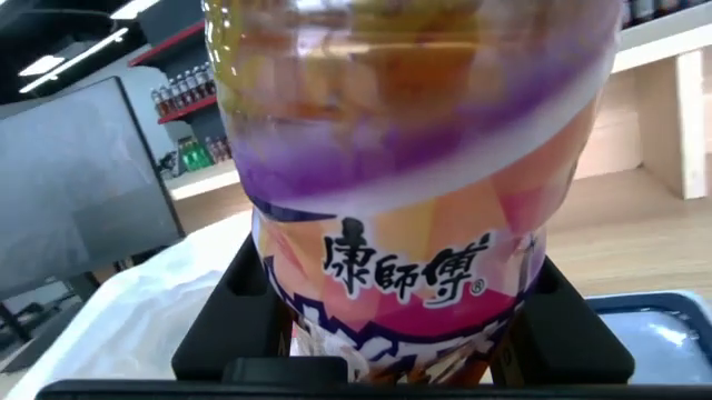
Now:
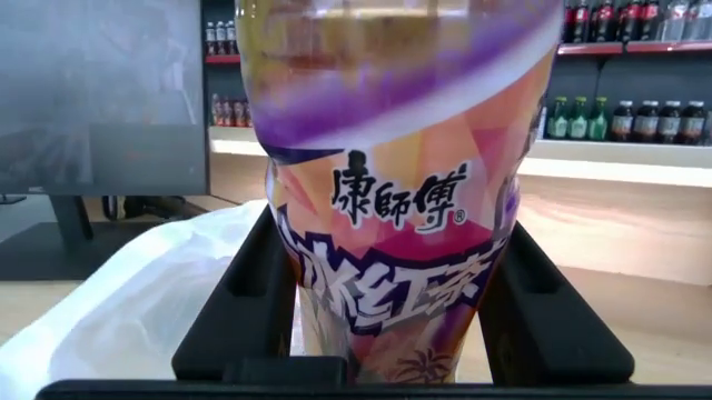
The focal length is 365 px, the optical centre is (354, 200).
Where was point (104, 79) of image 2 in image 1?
[67, 173]
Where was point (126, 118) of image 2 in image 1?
[96, 198]
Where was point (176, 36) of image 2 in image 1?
[108, 117]
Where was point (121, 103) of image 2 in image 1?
[88, 188]
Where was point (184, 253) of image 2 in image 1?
[141, 293]
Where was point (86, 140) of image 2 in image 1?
[73, 227]
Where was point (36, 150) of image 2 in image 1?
[39, 249]
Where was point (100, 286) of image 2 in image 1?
[71, 337]
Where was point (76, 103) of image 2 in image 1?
[54, 201]
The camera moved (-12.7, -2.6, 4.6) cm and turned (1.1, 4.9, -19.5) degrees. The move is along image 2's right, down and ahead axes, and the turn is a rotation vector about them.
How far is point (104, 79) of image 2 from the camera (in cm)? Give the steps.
In image 1: (67, 173)
Lens distortion: small
With the camera's turn undone = (67, 173) rotated by (-1.1, -4.9, 19.5) degrees = (42, 72)
Shift in x = 42 − 104 = -62 px
Pixels from centre = 42 − 354 = -312 px
Depth = (focal length × move right − pixels from centre × move ahead) ÷ shift = (365 × (-12.7) − (-312) × 4.6) ÷ (-62) = (-4635.5 − (-1435.2)) ÷ (-62) = -3200.3 ÷ (-62) = 51.6 cm
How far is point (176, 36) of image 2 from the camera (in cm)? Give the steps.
In image 1: (108, 117)
Lens distortion: small
With the camera's turn undone = (108, 117) rotated by (-1.1, -4.9, 19.5) degrees = (106, 33)
Shift in x = 106 − 176 = -70 px
Pixels from centre = 106 − 354 = -248 px
Depth = (focal length × move right − pixels from centre × move ahead) ÷ shift = (365 × (-12.7) − (-248) × 4.6) ÷ (-70) = (-4635.5 − (-1140.8)) ÷ (-70) = -3494.7 ÷ (-70) = 49.9 cm
